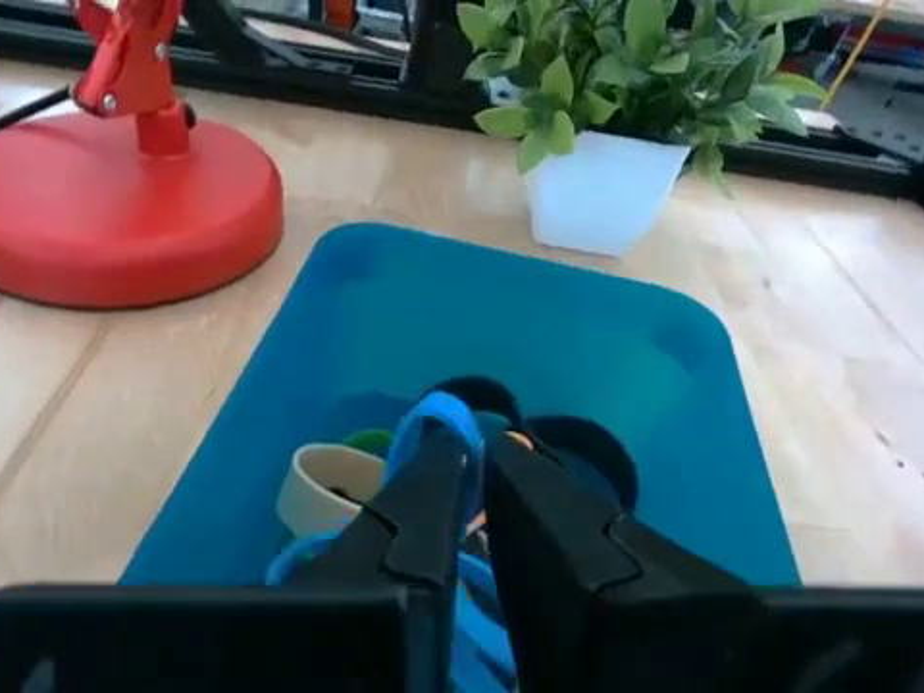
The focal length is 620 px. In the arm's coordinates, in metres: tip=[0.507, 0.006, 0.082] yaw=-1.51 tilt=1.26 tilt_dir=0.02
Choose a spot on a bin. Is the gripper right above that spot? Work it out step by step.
Bin: pixel (368, 289)
Where the gripper would land: (404, 679)
Error right in the image ≈ -0.021 m
Error up in the image ≈ 0.107 m
Image right, in the arm's axes = (cos(yaw), sin(yaw)) = (cos(-1.51), sin(-1.51)) = (0.061, -0.998)
Image up, in the arm's axes = (-sin(yaw), cos(yaw)) = (0.998, 0.061)
Move = error right × image right + error up × image up = -0.021 × (0.061, -0.998) + 0.107 × (0.998, 0.061) = (0.106, 0.027) m
Goal = tip + move = (0.507, 0.006) + (0.106, 0.027) = (0.613, 0.033) m
Distance to move = √(0.106² + 0.027²) = 0.109 m
Lined up (within 0.02 m)? 0.109 ≥ 0.02, so no
